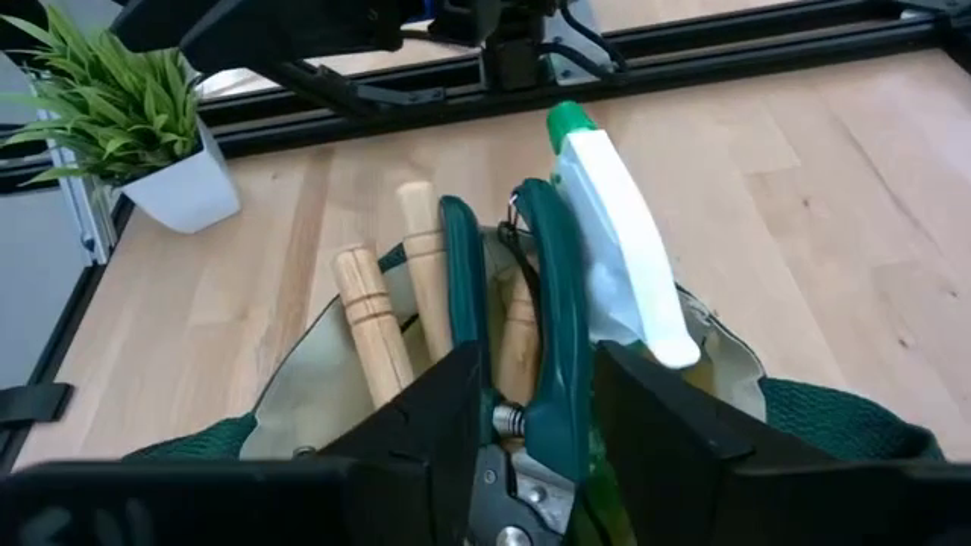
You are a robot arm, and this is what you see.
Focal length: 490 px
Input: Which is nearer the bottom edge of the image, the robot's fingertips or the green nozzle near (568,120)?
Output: The robot's fingertips.
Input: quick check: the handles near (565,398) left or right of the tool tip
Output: Right.
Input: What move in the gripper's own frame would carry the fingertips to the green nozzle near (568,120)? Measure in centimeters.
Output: 1.6 cm to the right, then 4.7 cm up, then 7.1 cm forward.
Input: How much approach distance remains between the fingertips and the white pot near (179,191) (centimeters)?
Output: 27.3 cm.
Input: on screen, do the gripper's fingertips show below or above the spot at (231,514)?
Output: Above.
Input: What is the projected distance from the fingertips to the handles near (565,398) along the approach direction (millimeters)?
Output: 28 mm.
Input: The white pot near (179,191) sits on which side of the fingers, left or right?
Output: Left.
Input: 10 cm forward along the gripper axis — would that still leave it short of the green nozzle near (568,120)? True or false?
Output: False.
